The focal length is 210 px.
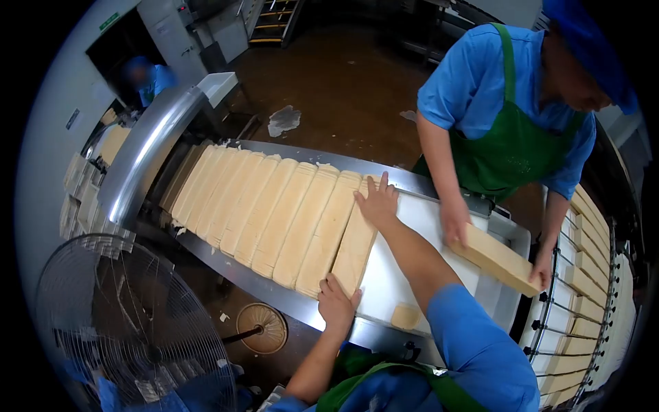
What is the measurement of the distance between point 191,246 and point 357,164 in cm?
73.0

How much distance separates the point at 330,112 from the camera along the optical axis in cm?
191.1

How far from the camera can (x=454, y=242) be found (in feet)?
1.578

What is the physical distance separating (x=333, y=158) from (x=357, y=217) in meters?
0.259

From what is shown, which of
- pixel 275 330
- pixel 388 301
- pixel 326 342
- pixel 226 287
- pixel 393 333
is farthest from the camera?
pixel 226 287

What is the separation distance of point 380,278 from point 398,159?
1.395 metres

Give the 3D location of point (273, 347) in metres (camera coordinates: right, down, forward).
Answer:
(-0.482, 1.018, 1.329)

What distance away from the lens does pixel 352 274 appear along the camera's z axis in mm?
526

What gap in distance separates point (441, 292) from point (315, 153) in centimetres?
63.3

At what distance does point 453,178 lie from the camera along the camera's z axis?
1.512 ft

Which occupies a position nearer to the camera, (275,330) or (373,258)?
(373,258)

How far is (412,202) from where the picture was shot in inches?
24.22

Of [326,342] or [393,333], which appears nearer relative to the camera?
[326,342]

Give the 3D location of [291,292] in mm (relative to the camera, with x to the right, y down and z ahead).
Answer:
(-134, 230, 584)

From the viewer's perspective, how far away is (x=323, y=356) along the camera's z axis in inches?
14.80

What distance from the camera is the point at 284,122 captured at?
2.043 meters

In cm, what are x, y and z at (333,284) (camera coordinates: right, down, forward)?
(-0.8, 17.5, 51.5)

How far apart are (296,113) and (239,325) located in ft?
6.933

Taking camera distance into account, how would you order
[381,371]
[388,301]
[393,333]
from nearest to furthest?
[381,371] → [393,333] → [388,301]

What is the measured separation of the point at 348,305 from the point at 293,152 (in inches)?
22.76

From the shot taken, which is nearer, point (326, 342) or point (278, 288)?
point (326, 342)

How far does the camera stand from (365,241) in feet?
1.807

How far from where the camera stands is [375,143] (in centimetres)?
181.3
